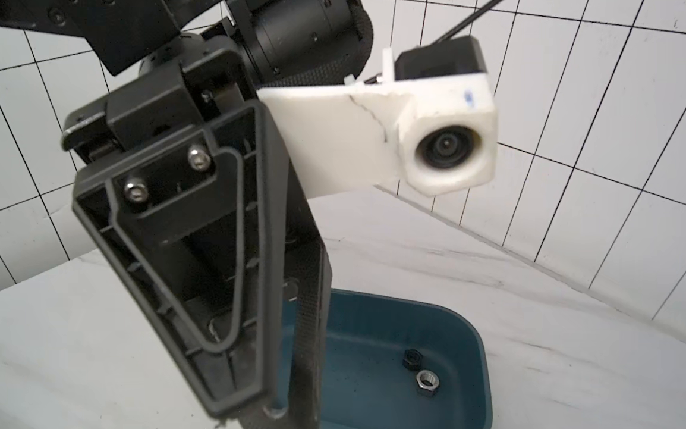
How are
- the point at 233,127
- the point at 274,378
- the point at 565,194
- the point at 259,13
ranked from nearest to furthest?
the point at 274,378, the point at 233,127, the point at 259,13, the point at 565,194

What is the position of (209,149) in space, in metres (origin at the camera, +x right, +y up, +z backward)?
(-0.041, 0.018, -0.118)

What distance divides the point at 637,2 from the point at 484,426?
443 mm

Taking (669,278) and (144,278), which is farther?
(669,278)

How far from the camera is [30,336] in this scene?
1.525 ft

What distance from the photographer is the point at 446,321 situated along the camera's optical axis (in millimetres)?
467

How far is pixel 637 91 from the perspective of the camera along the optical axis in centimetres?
50.5

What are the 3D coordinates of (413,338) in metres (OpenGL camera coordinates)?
(0.083, -0.143, -0.488)

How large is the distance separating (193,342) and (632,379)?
1.789 feet

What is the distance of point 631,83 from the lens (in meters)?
0.508

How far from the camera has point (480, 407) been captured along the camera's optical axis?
37.7cm

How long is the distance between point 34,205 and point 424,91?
0.662 m

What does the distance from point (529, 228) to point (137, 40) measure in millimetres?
621

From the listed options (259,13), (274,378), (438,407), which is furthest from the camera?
(438,407)

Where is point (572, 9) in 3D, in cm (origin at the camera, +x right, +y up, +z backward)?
(26.5, 22.1, -52.2)

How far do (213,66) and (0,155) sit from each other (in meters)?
0.588

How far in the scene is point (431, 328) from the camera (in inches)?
18.84

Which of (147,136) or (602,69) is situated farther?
(602,69)

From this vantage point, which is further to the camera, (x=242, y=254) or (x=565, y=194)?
(x=565, y=194)

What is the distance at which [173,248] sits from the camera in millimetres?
122

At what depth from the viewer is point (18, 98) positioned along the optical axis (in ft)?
1.686

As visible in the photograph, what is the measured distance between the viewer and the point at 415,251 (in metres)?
0.655

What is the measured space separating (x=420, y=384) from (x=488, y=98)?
373 millimetres
